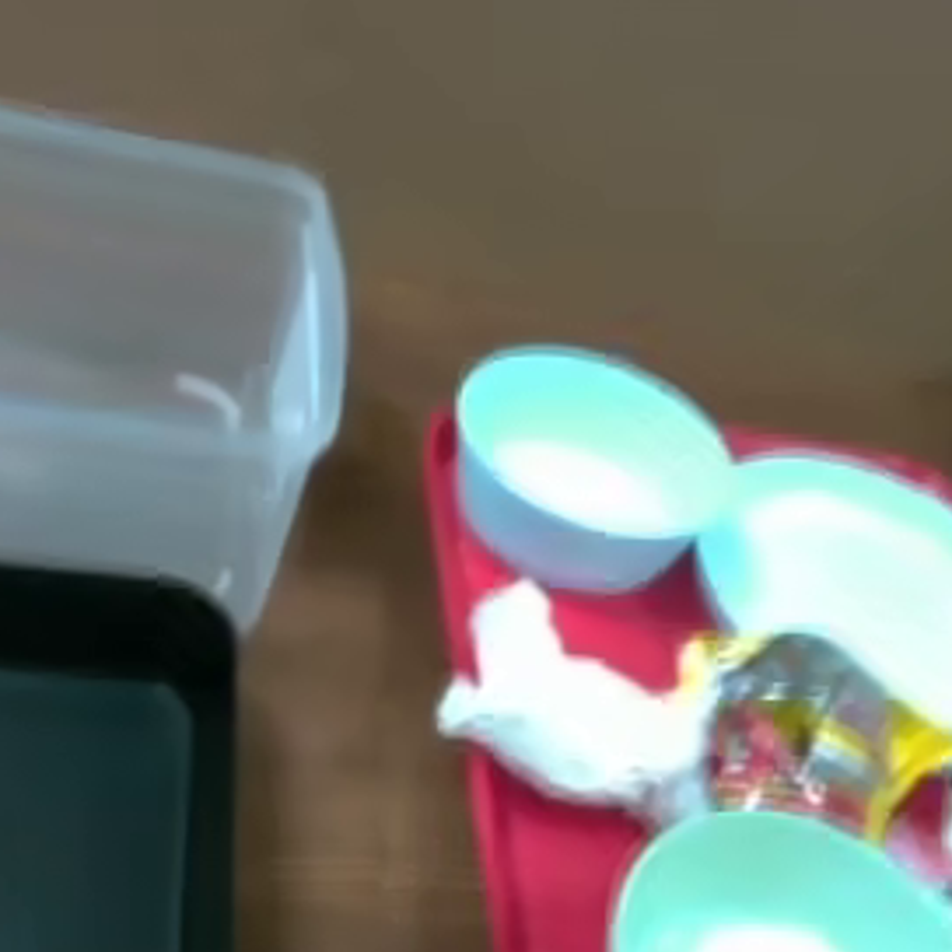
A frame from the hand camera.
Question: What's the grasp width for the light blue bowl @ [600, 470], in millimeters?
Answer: 114 mm

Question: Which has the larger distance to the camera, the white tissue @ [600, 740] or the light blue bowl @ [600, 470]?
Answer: the light blue bowl

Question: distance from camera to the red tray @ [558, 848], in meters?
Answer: 0.367 m

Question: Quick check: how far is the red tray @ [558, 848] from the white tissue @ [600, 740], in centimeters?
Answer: 3.9 cm

